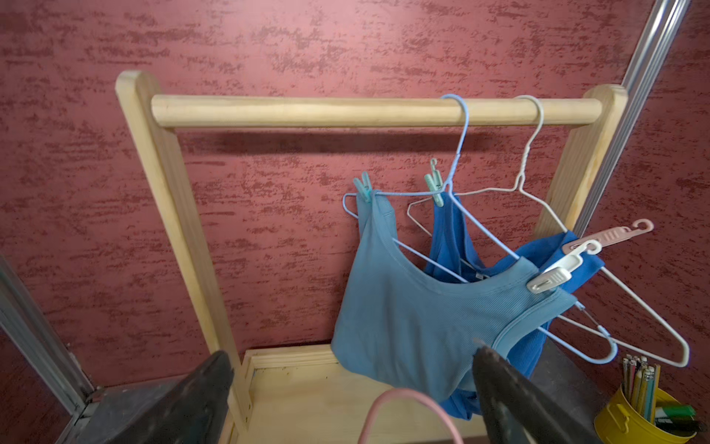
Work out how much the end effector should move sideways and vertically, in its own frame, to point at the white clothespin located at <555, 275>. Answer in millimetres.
right: 201 mm; down: 68 mm
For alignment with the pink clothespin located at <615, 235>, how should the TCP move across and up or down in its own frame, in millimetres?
right: 276 mm; down: 43 mm
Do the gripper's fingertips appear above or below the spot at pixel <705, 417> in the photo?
above
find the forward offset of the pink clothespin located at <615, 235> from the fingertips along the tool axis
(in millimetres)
164 mm
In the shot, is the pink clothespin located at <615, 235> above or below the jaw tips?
above
